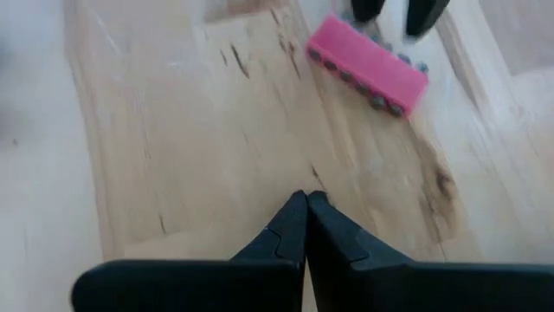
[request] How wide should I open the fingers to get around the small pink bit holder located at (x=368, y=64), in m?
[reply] 0.019 meters
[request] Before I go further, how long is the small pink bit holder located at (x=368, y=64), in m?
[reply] 0.048 meters
